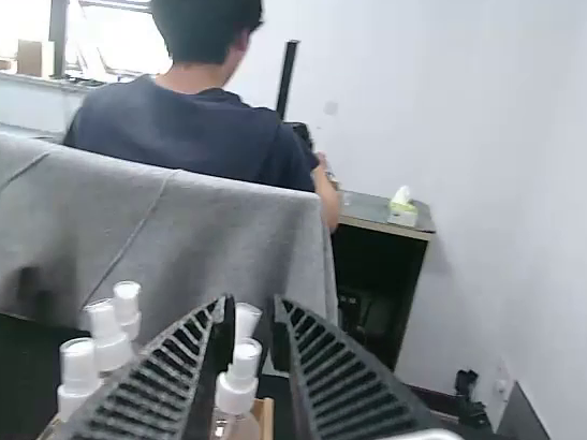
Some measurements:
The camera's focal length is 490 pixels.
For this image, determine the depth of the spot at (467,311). 5.4 ft.
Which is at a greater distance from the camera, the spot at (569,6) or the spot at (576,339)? The spot at (569,6).
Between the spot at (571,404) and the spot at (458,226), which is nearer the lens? The spot at (571,404).
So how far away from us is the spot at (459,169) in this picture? 5.6 ft.
